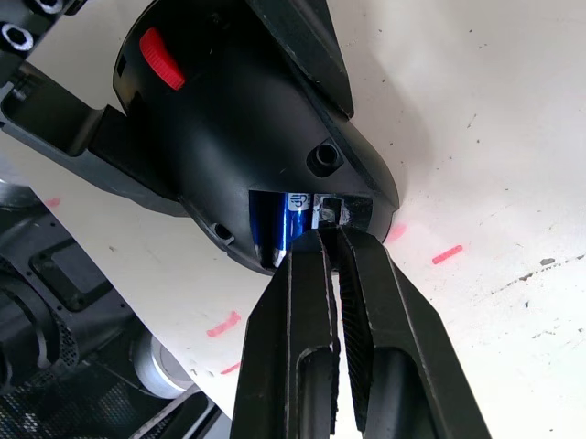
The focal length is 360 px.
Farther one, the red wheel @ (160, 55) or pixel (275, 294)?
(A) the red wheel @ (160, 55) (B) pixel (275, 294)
(A) the red wheel @ (160, 55)
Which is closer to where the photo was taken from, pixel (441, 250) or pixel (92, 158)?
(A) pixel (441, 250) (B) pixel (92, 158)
(B) pixel (92, 158)
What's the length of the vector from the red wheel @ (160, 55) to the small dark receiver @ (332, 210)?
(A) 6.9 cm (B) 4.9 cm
(A) 6.9 cm
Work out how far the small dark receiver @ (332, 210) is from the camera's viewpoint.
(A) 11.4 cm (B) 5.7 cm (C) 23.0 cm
(A) 11.4 cm
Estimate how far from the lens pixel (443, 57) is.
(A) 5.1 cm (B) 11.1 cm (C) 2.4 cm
(B) 11.1 cm
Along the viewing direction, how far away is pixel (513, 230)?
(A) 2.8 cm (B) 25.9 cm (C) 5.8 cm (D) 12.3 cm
(D) 12.3 cm
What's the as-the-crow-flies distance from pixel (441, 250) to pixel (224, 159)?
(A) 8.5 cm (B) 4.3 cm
(A) 8.5 cm
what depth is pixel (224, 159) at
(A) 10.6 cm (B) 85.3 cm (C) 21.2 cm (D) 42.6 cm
(A) 10.6 cm
